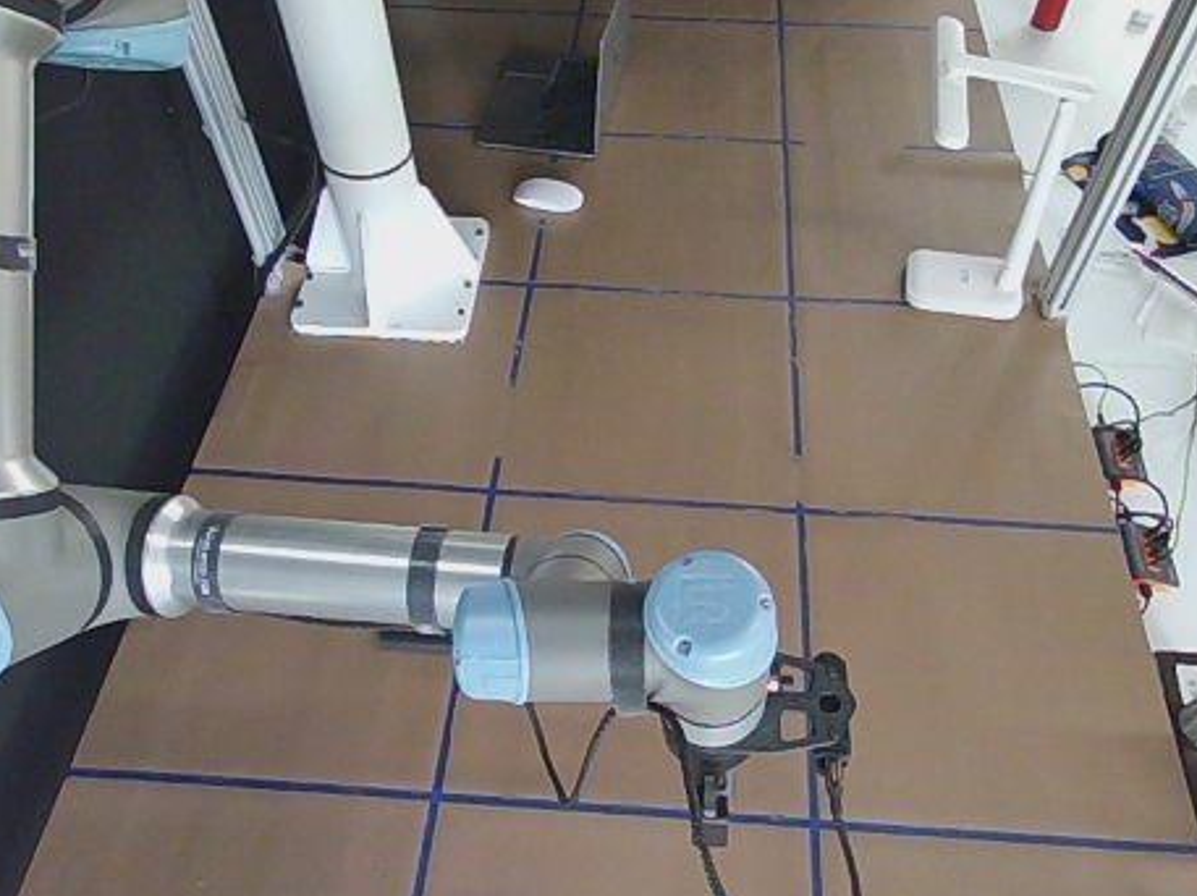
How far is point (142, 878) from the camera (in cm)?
97.8
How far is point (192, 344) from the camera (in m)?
1.469
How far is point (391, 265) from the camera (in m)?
1.396
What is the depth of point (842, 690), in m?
0.678
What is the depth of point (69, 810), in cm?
101.5
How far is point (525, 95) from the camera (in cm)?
177.1
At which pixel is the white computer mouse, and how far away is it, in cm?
(546, 195), 157.1 cm
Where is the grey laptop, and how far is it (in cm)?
(548, 106), 173.8 cm
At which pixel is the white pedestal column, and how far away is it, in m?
(386, 258), 1.381 m
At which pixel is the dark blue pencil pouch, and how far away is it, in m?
(1174, 203), 1.716 m
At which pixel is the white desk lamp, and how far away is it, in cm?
(944, 281), 145.2 cm
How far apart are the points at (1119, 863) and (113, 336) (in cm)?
131.9
